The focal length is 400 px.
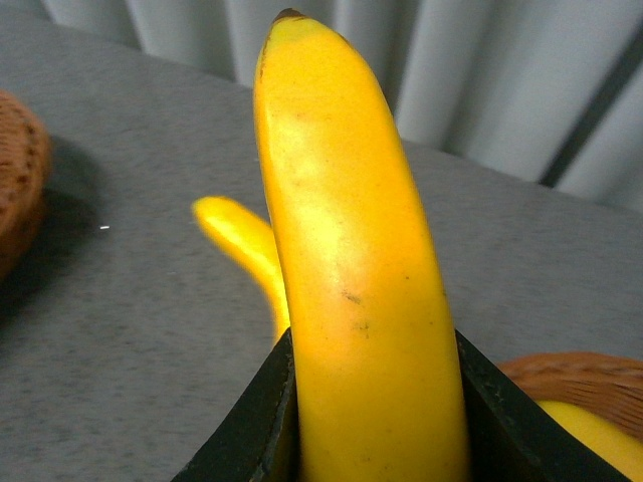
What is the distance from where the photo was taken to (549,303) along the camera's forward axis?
283mm

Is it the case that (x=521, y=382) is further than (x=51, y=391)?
No

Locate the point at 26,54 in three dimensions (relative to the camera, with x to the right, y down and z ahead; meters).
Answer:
(-0.359, -0.233, 0.483)

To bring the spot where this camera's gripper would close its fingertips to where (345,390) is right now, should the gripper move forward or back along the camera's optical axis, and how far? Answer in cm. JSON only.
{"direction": "back", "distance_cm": 3.2}

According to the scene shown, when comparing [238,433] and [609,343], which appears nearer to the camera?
[238,433]

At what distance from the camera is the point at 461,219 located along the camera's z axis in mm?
336

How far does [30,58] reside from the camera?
47.8cm

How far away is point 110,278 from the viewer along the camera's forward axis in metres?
0.300

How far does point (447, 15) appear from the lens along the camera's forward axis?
316 millimetres

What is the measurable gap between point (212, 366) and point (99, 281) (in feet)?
0.374

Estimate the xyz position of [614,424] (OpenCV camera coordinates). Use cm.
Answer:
(14.2, 8.7, 19.3)

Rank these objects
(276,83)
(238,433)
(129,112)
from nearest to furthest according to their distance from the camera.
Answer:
(238,433) → (276,83) → (129,112)

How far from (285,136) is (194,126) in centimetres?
36.2

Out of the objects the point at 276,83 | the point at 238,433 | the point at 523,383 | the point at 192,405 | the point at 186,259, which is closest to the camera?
the point at 238,433

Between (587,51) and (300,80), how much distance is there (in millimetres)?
312

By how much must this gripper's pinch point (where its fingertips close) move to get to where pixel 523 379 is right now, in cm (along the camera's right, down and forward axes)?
(9.1, 4.2, 9.3)

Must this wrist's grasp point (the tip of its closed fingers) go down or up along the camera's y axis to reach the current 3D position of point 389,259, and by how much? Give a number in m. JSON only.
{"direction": "up", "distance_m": 0.020}

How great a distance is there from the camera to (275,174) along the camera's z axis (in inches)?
3.20

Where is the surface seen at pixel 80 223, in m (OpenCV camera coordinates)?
(-0.201, -0.019, 0.330)

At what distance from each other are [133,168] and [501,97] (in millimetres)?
347

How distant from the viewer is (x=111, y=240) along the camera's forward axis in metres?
0.321

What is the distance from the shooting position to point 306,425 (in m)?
0.073

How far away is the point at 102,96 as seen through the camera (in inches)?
17.10

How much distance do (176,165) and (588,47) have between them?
350 mm

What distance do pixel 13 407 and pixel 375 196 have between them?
0.283 metres

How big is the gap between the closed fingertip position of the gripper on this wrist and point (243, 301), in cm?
20.1

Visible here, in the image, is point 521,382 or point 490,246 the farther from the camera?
point 490,246
